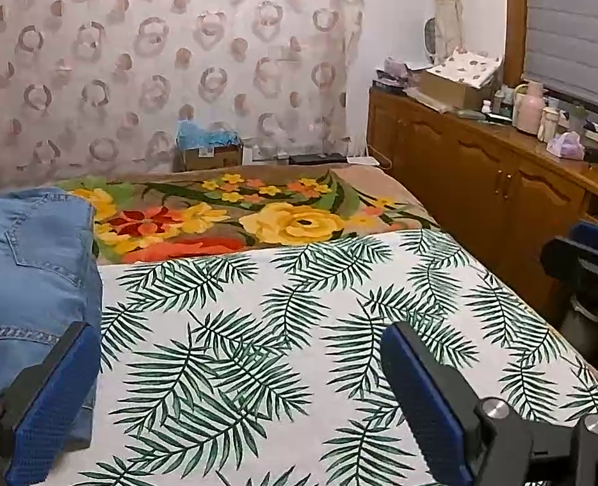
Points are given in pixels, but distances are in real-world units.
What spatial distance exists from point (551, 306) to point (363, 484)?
1355 millimetres

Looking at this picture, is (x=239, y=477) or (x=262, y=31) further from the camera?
(x=262, y=31)

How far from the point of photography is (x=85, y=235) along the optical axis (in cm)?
36.1

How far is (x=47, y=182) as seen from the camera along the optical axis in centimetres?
174.4

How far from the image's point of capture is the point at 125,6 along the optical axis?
1485 millimetres

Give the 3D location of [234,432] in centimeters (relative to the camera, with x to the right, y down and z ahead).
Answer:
(-4.8, 15.3, 29.2)

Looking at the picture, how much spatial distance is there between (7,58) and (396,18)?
2.080 m

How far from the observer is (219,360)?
0.358 m

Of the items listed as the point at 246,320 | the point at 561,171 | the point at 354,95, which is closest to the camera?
the point at 246,320

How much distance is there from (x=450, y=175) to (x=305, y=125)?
0.830 m

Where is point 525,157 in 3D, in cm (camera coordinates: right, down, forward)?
(84.8, -29.6, 127.4)

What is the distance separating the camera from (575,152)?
1182 millimetres

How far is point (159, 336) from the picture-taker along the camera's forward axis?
375 mm

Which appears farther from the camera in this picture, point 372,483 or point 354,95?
point 354,95

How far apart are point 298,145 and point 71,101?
121.2 cm

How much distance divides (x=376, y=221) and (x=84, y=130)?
1.470 meters

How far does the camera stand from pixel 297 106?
202.1 centimetres

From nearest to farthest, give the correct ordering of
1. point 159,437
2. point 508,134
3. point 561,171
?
point 159,437 < point 561,171 < point 508,134

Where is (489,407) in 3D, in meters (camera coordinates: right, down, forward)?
(0.049, 0.041, 0.085)

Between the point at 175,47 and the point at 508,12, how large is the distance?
1638 mm

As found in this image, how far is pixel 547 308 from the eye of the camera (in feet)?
4.150

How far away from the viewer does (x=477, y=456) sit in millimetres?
75

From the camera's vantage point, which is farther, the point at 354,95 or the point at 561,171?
the point at 354,95
